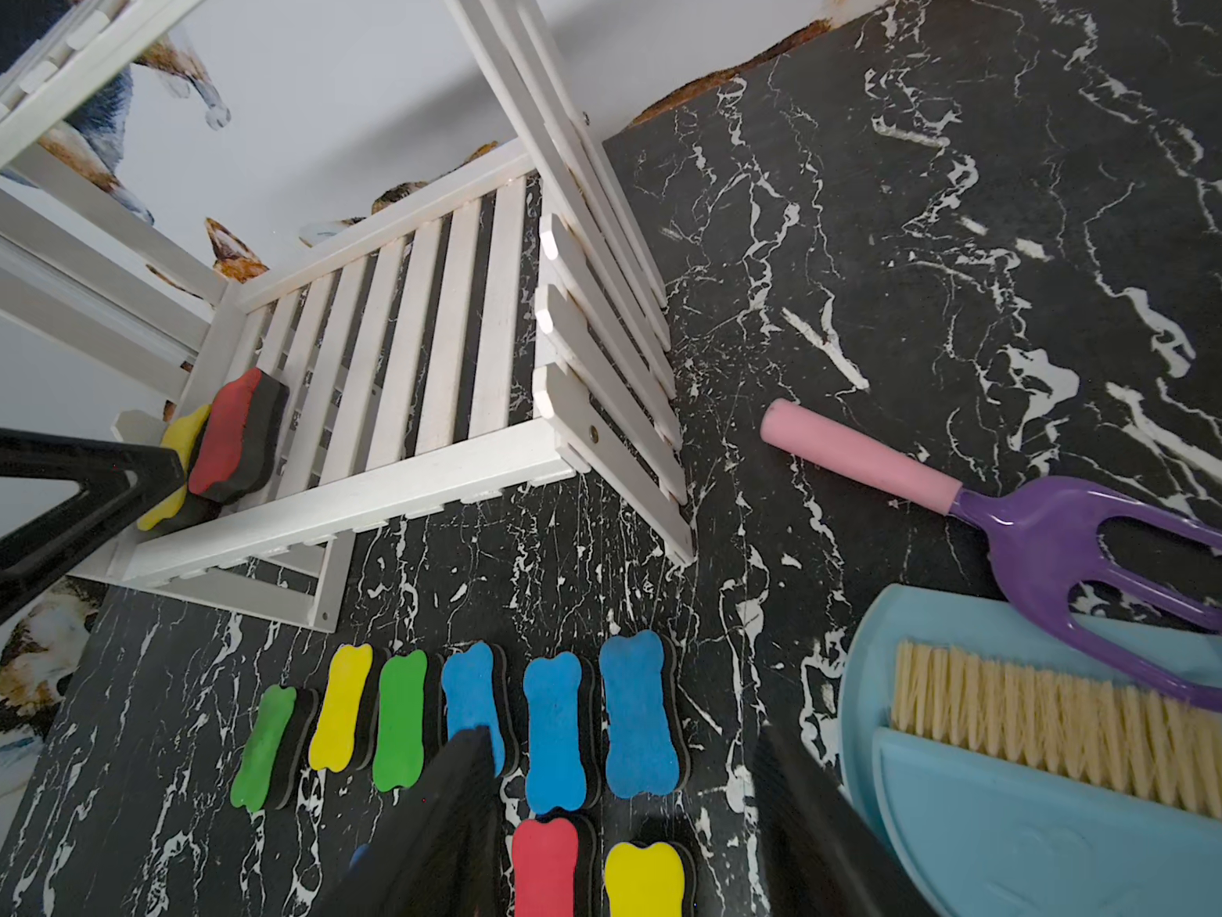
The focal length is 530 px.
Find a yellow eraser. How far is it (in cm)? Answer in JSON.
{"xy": [644, 872], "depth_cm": 24.6}
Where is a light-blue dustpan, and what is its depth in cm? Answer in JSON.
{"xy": [1009, 840], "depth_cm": 20.0}
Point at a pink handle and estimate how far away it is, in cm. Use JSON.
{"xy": [796, 429], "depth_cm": 29.2}
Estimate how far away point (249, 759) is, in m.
0.364
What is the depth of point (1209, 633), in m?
0.209
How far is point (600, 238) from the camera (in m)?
0.267
